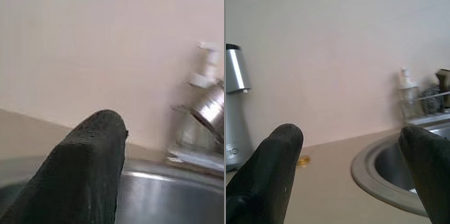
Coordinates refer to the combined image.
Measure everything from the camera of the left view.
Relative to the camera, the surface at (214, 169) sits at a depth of 51.2 centimetres.
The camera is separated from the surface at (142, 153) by 60.2 centimetres.
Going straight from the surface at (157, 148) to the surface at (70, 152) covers 56.0 centimetres.
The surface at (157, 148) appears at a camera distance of 62.7 centimetres.
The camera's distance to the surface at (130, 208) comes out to 50.4 centimetres.
